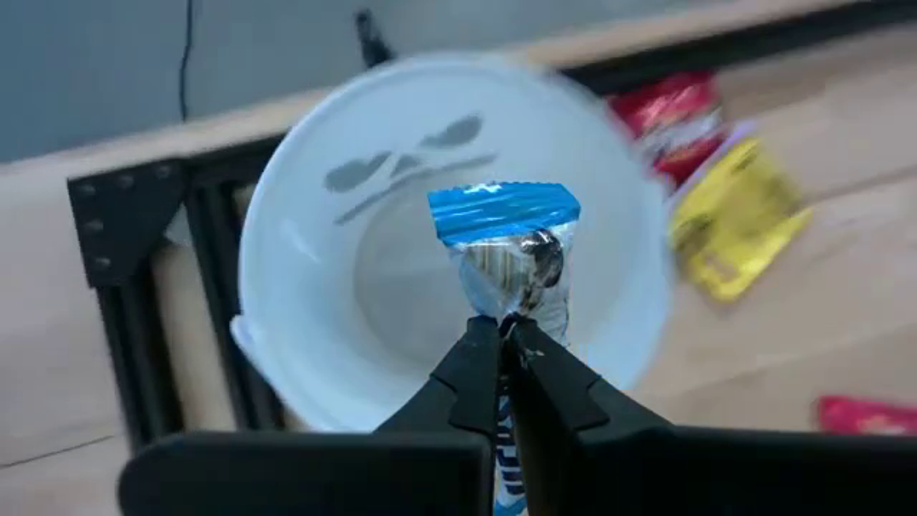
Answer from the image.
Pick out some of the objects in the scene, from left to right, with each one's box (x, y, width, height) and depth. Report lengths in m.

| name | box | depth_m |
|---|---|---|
| black metal frame | [69, 0, 848, 449] | 0.242 |
| white plastic bowl | [232, 56, 439, 375] | 0.244 |
| red snack packet | [608, 72, 118, 114] | 0.270 |
| yellow snack packet | [669, 138, 143, 163] | 0.271 |
| red snack packet | [817, 396, 100, 40] | 0.276 |

